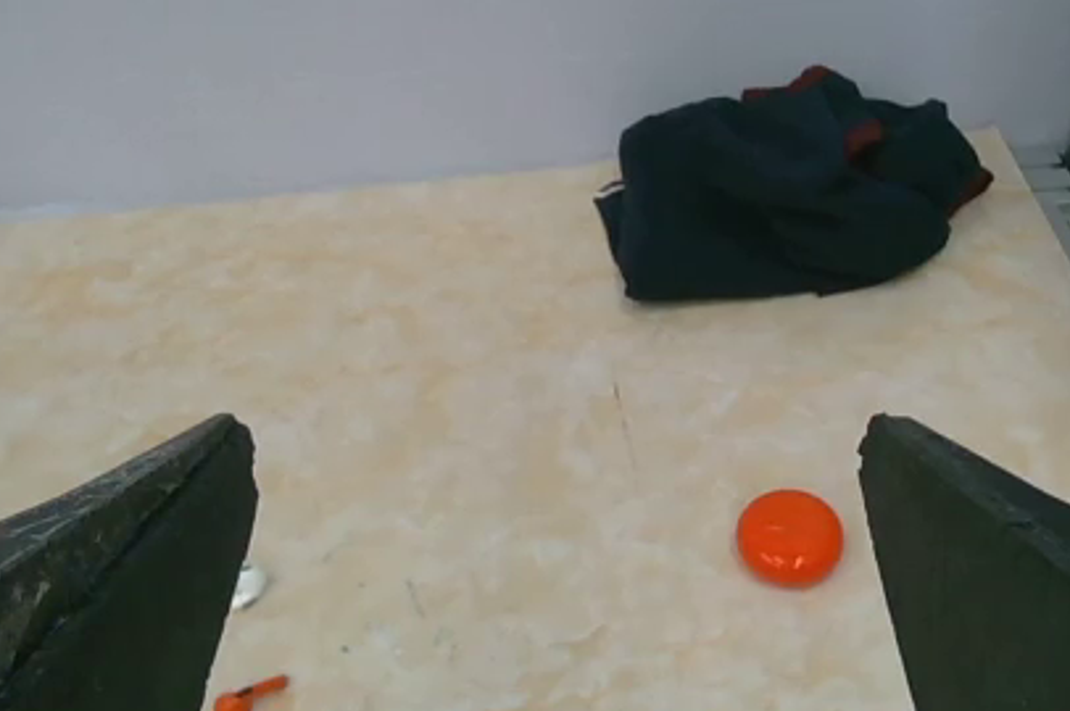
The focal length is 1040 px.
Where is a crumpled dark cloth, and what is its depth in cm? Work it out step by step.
Location: (789, 196)
Edge pixels: (611, 244), (965, 141)
Apparent size = √((965 - 611)² + (244 - 141)²) = 369 px
Real size ≈ 22.9 cm
Distance from the camera = focal length × real size / apparent size = 1040 × 22.9 / 369 = 64.5 cm
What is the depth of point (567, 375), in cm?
59.7
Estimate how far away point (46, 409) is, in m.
0.632
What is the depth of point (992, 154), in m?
0.718
